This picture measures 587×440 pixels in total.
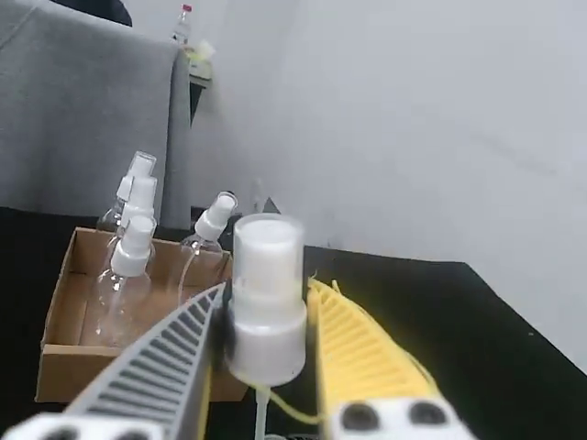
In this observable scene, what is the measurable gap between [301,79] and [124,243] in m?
1.372

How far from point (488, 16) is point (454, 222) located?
460 mm

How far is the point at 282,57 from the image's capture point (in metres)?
1.683

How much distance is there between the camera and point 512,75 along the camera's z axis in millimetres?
866

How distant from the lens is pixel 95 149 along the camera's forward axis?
68.5 centimetres

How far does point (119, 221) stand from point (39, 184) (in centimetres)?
38.5

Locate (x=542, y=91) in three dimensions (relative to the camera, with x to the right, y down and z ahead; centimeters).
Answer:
(50.4, -24.1, 81.3)

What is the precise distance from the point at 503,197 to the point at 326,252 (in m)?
0.427

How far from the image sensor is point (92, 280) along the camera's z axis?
426 mm

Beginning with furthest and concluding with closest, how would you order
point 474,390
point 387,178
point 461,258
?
point 387,178
point 461,258
point 474,390

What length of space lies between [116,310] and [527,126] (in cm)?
83.4

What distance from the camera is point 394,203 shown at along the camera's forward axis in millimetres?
1095

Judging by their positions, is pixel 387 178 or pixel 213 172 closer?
pixel 387 178

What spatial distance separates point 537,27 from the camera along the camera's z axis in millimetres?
831

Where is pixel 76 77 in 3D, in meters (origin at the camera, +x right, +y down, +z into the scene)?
(-0.310, -0.207, 0.628)

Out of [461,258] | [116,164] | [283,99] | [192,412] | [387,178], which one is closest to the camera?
[192,412]

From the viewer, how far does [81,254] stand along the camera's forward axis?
41.8 centimetres

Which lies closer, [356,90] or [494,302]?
[494,302]

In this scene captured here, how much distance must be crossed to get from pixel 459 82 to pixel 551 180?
32.2 centimetres

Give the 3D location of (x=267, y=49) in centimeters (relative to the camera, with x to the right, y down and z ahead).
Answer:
(-6.9, -71.2, 178.9)

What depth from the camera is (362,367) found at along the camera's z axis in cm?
9.1

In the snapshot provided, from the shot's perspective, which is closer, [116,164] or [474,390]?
[474,390]

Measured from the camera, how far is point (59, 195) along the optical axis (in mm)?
697
